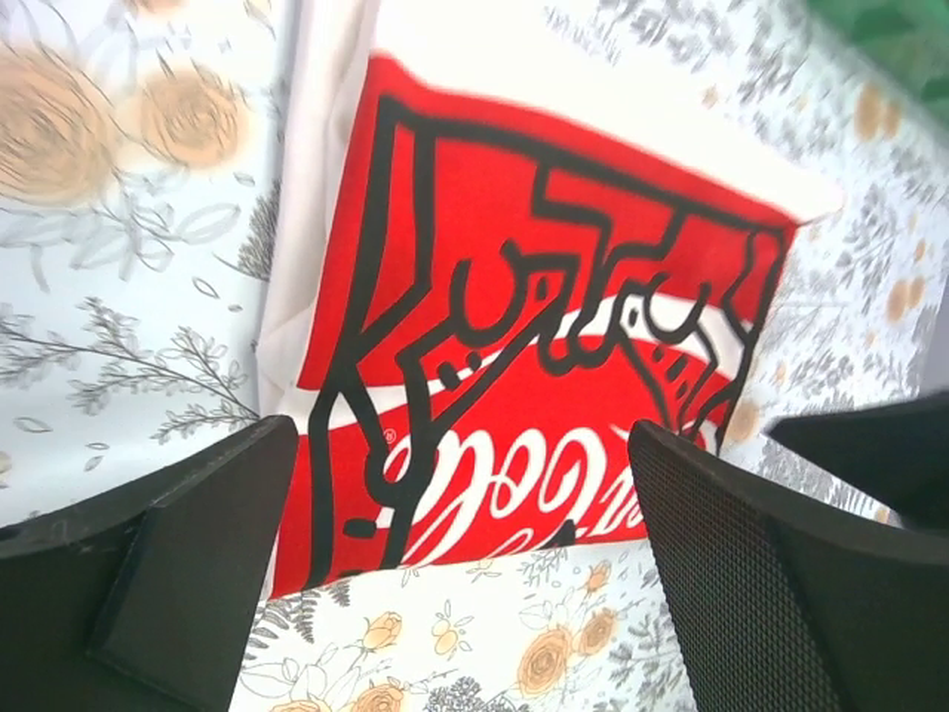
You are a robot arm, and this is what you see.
With the gripper as reference, the green tray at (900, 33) sits to the right.
Looking down the gripper's axis, the fingertips are behind the green tray by 0.29m.
